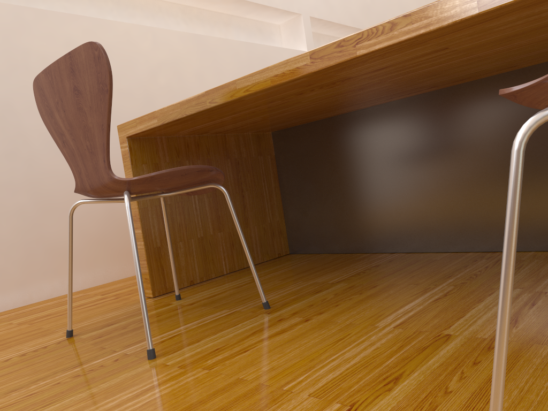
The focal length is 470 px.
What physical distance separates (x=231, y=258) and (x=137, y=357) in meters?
0.90

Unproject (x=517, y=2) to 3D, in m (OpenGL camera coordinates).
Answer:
(0.39, 0.33, -0.77)

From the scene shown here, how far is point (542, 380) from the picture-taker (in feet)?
2.18

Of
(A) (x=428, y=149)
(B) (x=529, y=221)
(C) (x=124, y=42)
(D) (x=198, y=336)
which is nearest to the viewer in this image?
(D) (x=198, y=336)

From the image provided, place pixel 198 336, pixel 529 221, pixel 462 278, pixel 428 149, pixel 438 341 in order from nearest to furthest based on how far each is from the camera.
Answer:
pixel 438 341, pixel 198 336, pixel 462 278, pixel 529 221, pixel 428 149

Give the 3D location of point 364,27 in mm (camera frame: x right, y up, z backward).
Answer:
(742, 1463, -3903)

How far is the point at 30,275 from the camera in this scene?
190 centimetres

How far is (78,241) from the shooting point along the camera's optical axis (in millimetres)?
2048

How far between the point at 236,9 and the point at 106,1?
868 millimetres

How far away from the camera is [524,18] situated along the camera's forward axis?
874mm

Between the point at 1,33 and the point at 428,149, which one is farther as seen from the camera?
the point at 1,33

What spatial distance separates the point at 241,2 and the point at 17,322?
224cm

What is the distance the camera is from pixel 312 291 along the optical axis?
1.39 m

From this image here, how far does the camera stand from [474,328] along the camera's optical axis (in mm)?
901

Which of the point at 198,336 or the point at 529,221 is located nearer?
the point at 198,336

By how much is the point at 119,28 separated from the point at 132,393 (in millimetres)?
1921

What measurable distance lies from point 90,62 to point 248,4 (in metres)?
2.20

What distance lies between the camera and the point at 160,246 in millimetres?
1671

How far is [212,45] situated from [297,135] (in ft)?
3.29

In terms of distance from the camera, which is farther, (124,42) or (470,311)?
(124,42)

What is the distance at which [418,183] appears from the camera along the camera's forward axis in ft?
5.55

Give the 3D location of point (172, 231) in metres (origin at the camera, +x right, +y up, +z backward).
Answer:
(-0.37, -0.09, -1.71)

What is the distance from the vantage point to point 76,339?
1.25m
